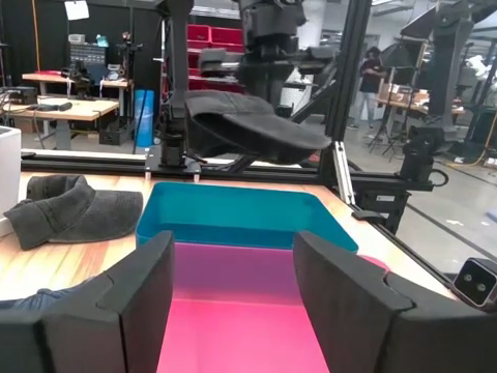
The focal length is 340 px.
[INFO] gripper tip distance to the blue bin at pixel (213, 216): 43.3 cm
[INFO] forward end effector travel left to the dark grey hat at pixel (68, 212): 34.6 cm
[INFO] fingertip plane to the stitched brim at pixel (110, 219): 38.0 cm
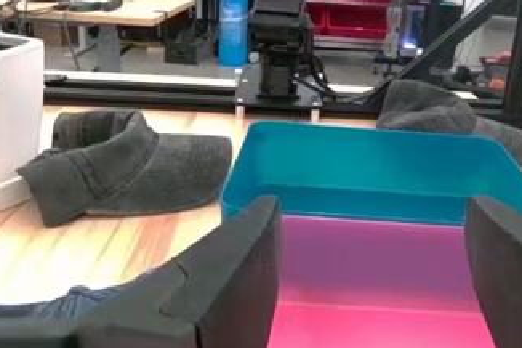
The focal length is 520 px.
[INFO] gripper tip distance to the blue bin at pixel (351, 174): 43.4 cm
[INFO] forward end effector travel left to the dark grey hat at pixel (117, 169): 34.6 cm
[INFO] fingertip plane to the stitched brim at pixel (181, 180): 37.5 cm
